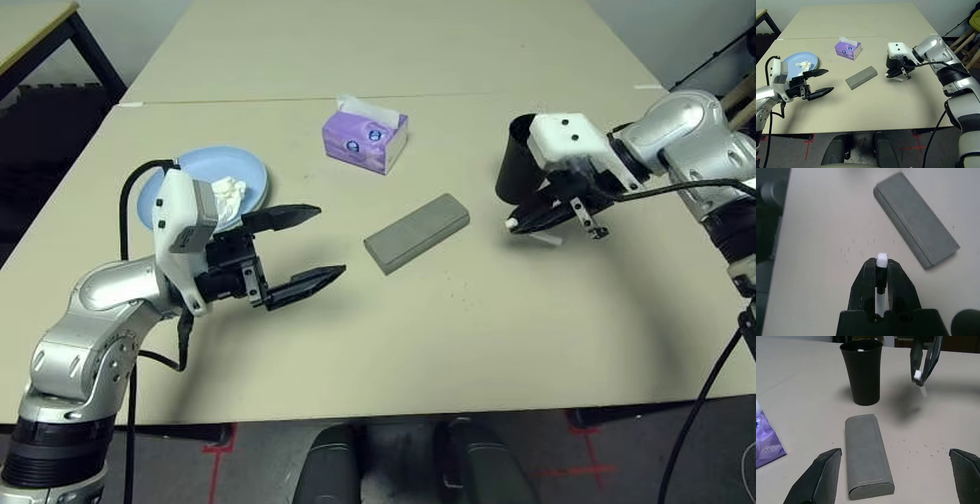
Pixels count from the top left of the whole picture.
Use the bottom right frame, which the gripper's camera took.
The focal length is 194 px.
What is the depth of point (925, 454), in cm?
29.9
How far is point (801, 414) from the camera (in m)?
0.400
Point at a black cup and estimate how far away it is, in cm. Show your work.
Pixel: (861, 371)
Edges: (861, 339), (861, 405)
Apparent size = 405 - 339 = 66 px
Real size ≈ 13.1 cm
Depth = focal length * real size / apparent size = 194 * 13.1 / 66 = 38.5 cm
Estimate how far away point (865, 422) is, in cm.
32.4
